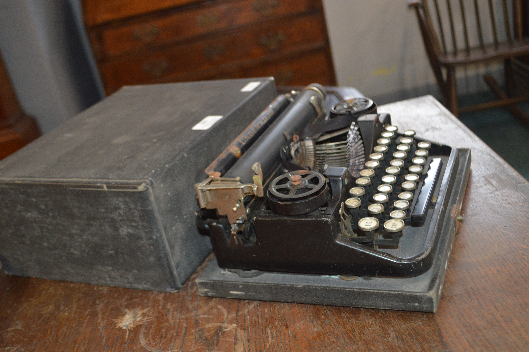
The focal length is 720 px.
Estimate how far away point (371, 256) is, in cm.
71.0
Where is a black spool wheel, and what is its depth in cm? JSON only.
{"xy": [298, 192], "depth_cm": 74.3}
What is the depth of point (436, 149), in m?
0.92
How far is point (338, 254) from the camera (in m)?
0.72
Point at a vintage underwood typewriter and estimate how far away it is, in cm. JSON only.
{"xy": [328, 206], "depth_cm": 73.8}
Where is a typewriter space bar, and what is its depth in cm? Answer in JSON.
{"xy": [427, 191], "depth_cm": 80.2}
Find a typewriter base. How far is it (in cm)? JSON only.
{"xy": [348, 289], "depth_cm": 72.4}
